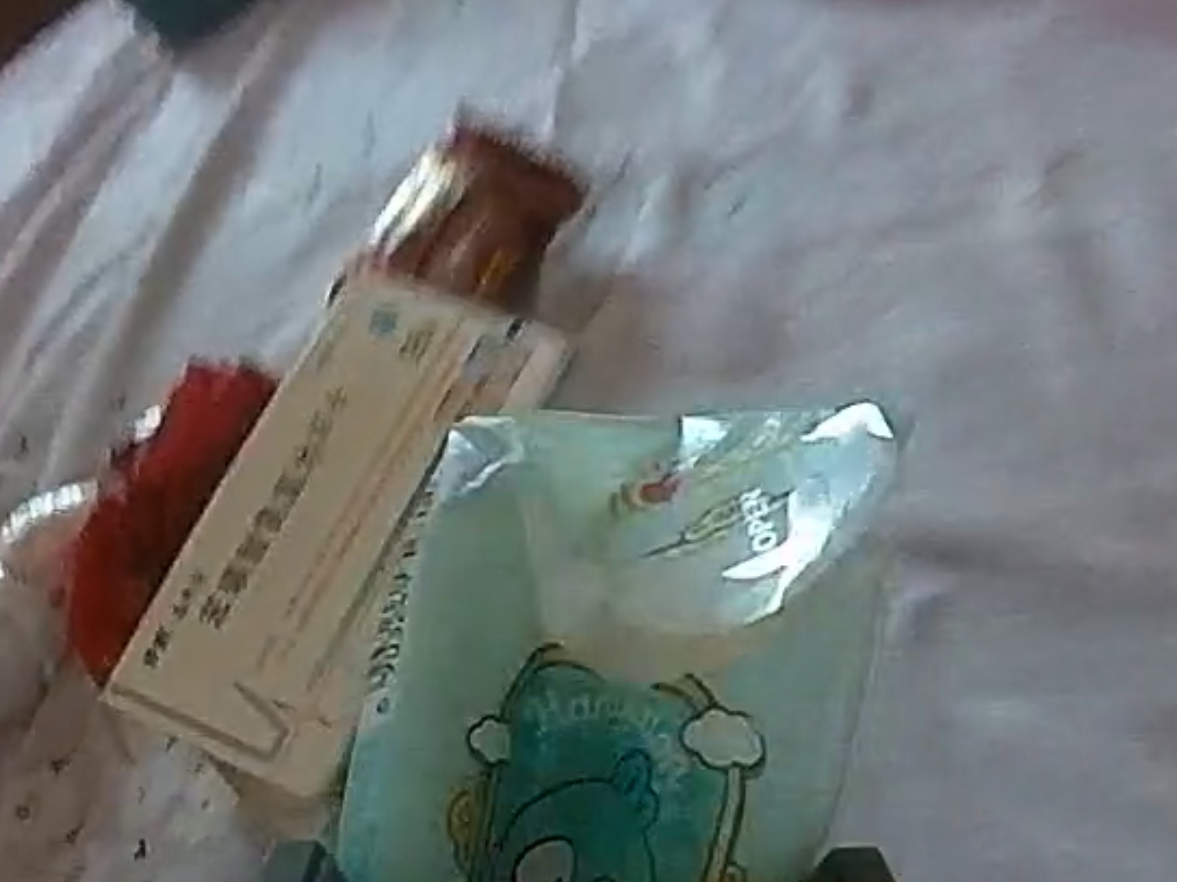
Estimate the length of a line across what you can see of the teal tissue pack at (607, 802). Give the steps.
True span ≈ 4.4 cm
Opposite edges: (352, 745), (828, 852)
Apparent span = √((828 − 352)² + (852 − 745)²) = 488 px
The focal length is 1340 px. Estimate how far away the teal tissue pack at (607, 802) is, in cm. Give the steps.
Depth = focal length × true span / apparent span = 1340 × 4.4 / 488 = 12.1 cm
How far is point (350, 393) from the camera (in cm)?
26.7
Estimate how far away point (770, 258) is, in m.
0.26
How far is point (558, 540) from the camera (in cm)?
12.4
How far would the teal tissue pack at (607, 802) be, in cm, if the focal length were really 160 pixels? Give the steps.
Depth = focal length × true span / apparent span = 160 × 4.4 / 488 = 1.4 cm
